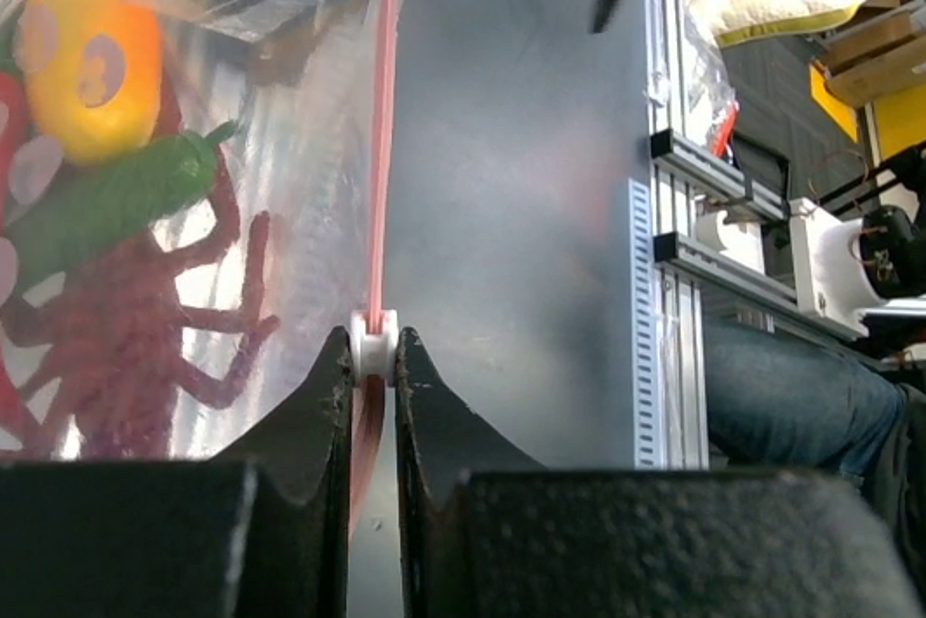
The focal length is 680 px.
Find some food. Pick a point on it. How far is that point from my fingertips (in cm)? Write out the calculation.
Where the fingertips would meet: at (375, 340), depth ~ 14.9 cm
Food: at (101, 209), depth ~ 27.4 cm
Forward = object depth - fingertip depth = 27.4 - 14.9 = 12.5 cm
Right of the fingertips ~ -11.2 cm
Down from the fingertips ~ -3.8 cm
Straight-line distance = sqrt(forward**2 + right**2 + down**2) = sqrt(12.5**2 + (-11.2)**2 + (-3.8)**2) = 17.2 cm
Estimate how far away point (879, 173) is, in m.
2.435
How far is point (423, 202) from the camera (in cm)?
53.1
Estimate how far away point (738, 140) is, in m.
2.757
